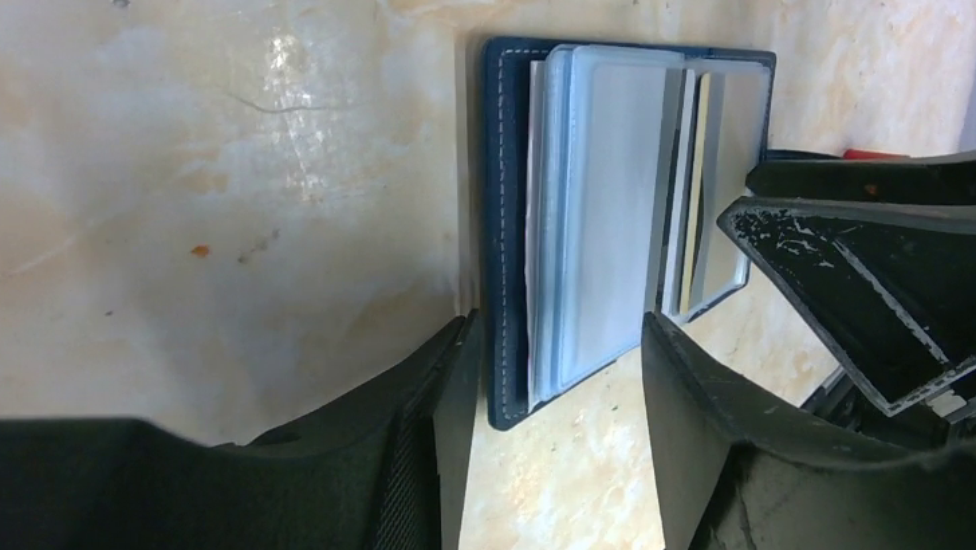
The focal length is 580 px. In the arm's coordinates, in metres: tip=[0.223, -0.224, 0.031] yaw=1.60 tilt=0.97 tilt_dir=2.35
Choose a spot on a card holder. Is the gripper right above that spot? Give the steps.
Card holder: pixel (511, 54)
Spot straight below the gripper: (530, 317)
Error right in the picture ≈ -0.004 m
Error up in the picture ≈ 0.067 m
Picture right, in the arm's axes = (cos(yaw), sin(yaw)) = (cos(1.60), sin(1.60)) = (-0.029, 1.000)
Picture up, in the arm's axes = (-sin(yaw), cos(yaw)) = (-1.000, -0.029)
Move = error right · picture right + error up · picture up = -0.004 · (-0.029, 1.000) + 0.067 · (-1.000, -0.029) = (-0.067, -0.006) m
New position = tip + move = (0.223, -0.224) + (-0.067, -0.006) = (0.156, -0.230) m
Distance to move = √((-0.067)² + (-0.006)²) = 0.067 m
Lined up (within 0.02 m)? 0.067 ≥ 0.02, so no
